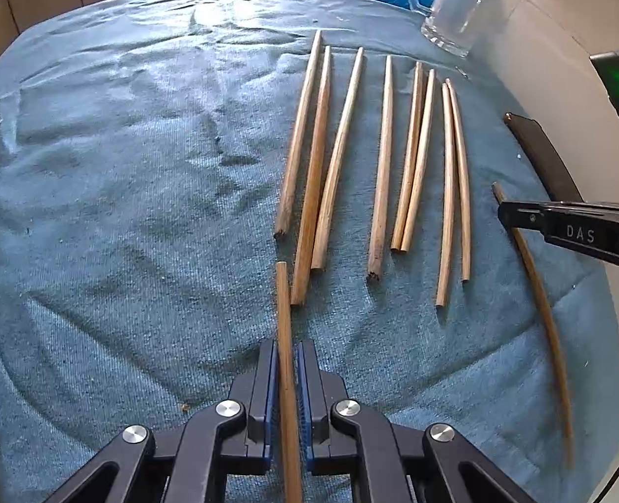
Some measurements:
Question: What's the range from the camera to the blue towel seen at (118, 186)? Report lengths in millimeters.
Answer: The camera is 140 mm from the blue towel seen at (118, 186).

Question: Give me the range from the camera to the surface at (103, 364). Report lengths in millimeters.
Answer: Around 104 mm.

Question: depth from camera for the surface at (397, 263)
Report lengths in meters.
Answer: 0.159 m from the camera.

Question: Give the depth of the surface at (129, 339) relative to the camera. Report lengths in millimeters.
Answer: About 112 mm from the camera.

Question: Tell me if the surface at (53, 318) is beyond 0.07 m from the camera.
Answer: Yes

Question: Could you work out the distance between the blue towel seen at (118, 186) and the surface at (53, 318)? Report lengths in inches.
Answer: Around 3.1 in.

